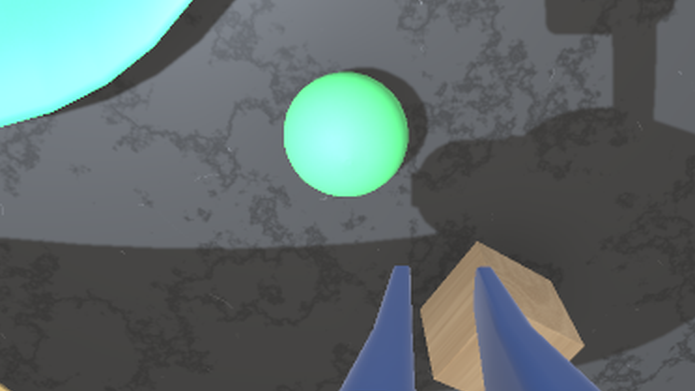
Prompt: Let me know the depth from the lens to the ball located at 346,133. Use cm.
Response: approximately 18.6 centimeters

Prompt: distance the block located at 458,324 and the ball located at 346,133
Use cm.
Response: approximately 10.0 centimeters

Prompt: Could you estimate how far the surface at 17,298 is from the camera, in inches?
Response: approximately 10.4 inches

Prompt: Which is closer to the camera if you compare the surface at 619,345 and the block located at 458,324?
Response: the block located at 458,324

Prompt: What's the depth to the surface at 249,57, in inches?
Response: approximately 8.5 inches

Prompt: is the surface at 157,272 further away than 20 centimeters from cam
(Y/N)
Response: Y

